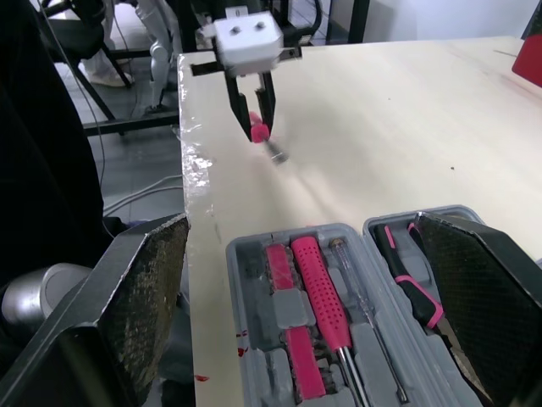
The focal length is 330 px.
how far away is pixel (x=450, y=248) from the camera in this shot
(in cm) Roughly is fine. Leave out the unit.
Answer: 8
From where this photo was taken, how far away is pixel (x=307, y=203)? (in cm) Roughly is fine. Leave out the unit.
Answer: 35
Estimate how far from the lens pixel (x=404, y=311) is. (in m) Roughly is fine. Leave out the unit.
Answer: 0.25
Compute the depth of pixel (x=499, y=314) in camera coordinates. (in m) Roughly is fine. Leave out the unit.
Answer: 0.06
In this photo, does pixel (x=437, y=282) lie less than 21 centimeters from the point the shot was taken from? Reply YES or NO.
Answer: YES
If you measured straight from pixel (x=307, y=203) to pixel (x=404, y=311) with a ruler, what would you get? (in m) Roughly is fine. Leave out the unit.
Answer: 0.14
